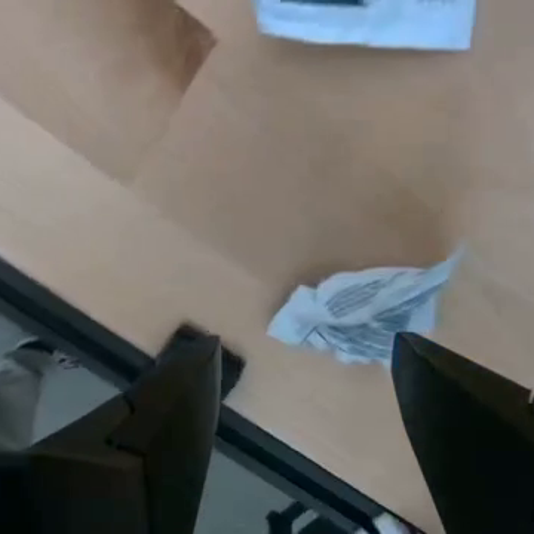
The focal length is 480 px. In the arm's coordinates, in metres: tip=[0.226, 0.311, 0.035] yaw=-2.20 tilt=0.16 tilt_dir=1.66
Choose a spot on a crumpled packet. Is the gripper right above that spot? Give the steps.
Crumpled packet: pixel (365, 313)
Where the gripper would land: (309, 297)
Gap right in the image ≈ 0.015 m
Gap up in the image ≈ -0.004 m
Image right, in the arm's axes = (cos(yaw), sin(yaw)) = (cos(-2.20), sin(-2.20)) = (-0.589, -0.808)
Image up, in the arm's axes = (-sin(yaw), cos(yaw)) = (0.808, -0.589)
Move = gap right · image right + gap up · image up = 0.015 · (-0.589, -0.808) + (-0.004) · (0.808, -0.589) = (-0.012, -0.010) m
Goal = tip + move = (0.226, 0.311) + (-0.012, -0.010) = (0.214, 0.301) m
Distance to move = √((-0.012)² + (-0.010)²) = 0.016 m
Lined up (within 0.02 m)? 0.016 < 0.02, so yes
